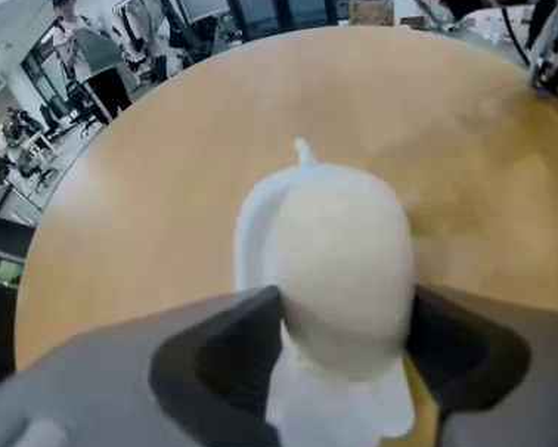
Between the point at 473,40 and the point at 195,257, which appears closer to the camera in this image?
the point at 195,257

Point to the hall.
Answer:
(81, 40)

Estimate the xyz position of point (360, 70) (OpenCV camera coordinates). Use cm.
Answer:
(11.8, -23.4, 27.1)

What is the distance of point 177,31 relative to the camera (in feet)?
7.790

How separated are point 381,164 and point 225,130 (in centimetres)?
19.8

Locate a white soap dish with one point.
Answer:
[254, 232]

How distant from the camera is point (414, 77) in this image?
22.9cm

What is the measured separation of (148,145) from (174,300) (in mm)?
259

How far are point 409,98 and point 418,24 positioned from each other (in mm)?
3154

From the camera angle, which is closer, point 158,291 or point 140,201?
point 158,291

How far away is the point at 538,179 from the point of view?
0.366ft

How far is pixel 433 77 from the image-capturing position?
0.720 feet

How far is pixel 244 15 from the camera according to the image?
2.357 metres

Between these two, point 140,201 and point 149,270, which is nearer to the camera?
point 149,270

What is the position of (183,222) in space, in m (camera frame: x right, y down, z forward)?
(-0.087, 0.000, 0.206)

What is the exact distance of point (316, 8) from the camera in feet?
7.037

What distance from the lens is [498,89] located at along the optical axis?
17.2 centimetres

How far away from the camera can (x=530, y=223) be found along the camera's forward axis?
0.103m
